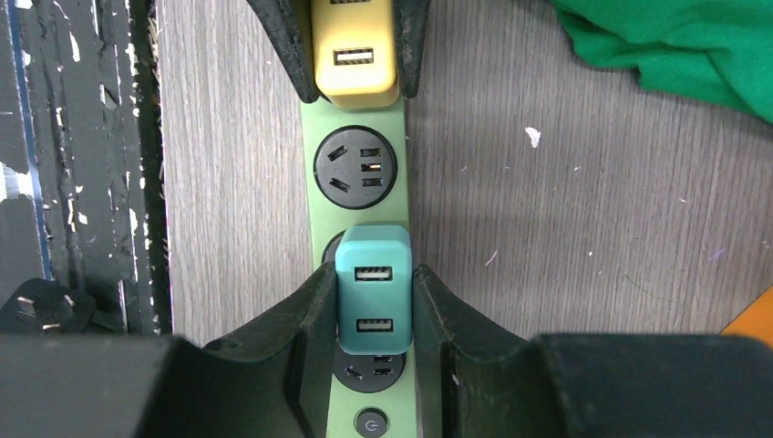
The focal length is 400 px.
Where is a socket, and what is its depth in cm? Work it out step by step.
Location: (355, 160)
Opposite edges: (355, 126), (355, 209)
Size in the image = 209 - 126 = 83 px
True size: about 3.5 cm
Depth = focal length * true size / size in the image = 400 * 3.5 / 83 = 16.9 cm
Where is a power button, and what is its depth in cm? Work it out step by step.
Location: (371, 419)
Opposite edges: (355, 422), (386, 422)
Size in the image = 386 - 355 = 31 px
True size: about 1.5 cm
Depth = focal length * true size / size in the image = 400 * 1.5 / 31 = 19.4 cm
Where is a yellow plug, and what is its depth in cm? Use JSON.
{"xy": [353, 26], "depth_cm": 11.8}
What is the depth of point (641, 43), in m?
0.158
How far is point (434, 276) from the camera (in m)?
0.125
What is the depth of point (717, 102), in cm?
17.3
